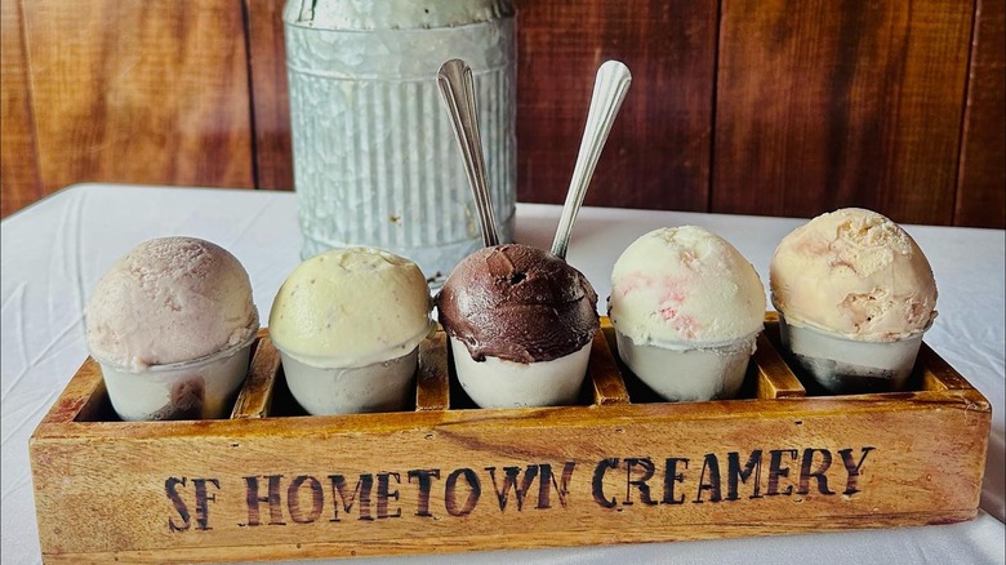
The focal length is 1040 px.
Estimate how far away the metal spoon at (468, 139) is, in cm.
63.3
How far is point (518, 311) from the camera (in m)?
0.568
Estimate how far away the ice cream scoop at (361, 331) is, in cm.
57.5
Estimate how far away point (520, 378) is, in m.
0.575
